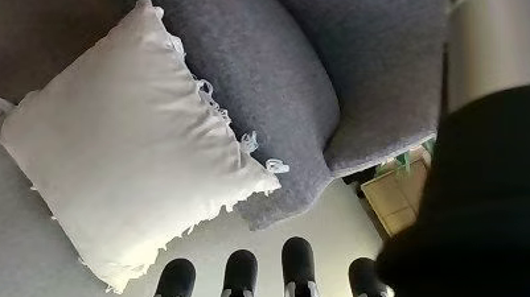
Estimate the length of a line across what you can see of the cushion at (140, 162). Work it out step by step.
Actual span ≈ 36.2 cm
Edges: (72, 65), (187, 229)
Span in the image = √((187 − 72)² + (229 − 65)²) = 200 px
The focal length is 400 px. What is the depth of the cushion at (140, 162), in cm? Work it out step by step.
Distance from the camera = focal length × actual span / span in the image = 400 × 36.2 / 200 = 72.4 cm
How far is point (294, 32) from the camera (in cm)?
116.0
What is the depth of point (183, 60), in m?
0.76
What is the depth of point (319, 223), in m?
1.76
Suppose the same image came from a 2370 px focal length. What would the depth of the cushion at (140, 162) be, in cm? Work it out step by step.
Distance from the camera = focal length × actual span / span in the image = 2370 × 36.2 / 200 = 429.0 cm
